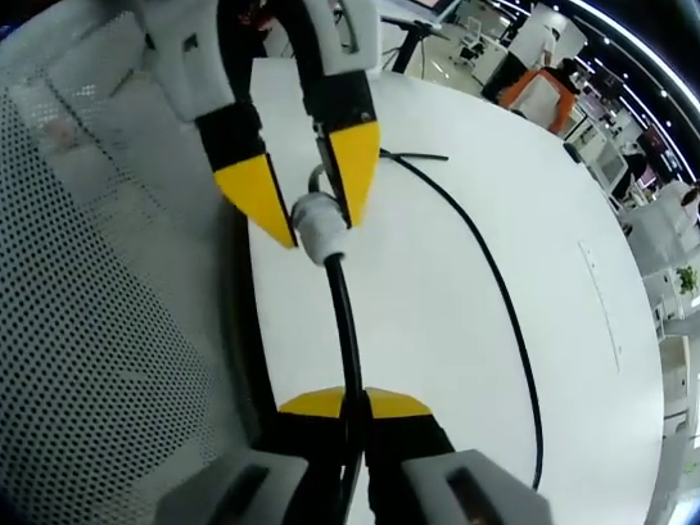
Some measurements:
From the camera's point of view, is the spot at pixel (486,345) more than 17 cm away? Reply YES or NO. YES
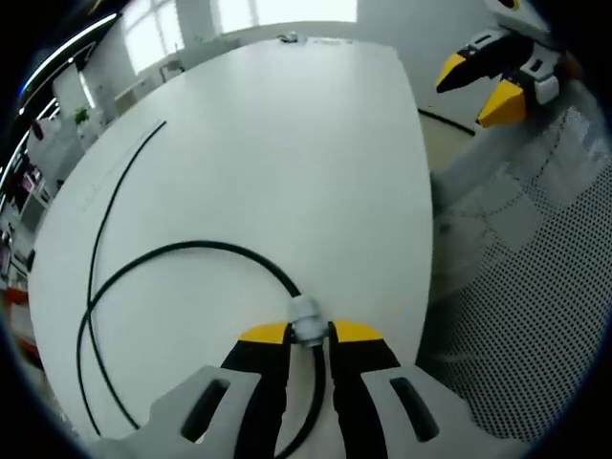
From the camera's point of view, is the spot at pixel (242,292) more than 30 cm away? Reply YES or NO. NO
